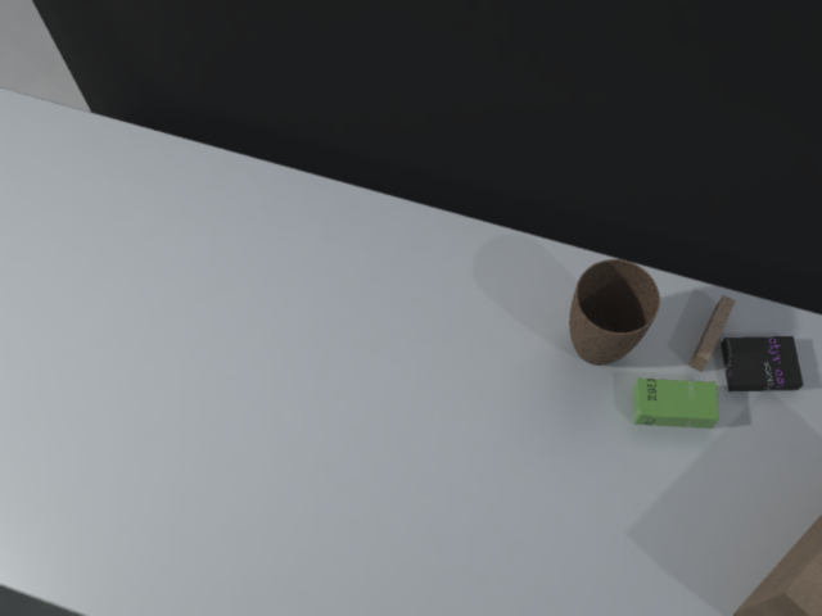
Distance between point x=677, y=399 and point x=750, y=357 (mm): 107 mm
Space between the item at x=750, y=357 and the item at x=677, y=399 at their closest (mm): 22 mm
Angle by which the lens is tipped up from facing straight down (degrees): 25°
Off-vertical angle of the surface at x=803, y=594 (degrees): 90°
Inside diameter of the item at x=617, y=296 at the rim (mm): 83 mm
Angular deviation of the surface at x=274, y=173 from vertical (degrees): 90°
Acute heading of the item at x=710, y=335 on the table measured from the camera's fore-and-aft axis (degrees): 31°
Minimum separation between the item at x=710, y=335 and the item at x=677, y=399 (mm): 23 mm
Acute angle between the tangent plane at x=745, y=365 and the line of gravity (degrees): 90°
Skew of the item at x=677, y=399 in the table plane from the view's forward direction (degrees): 85°
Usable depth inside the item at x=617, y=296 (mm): 124 mm
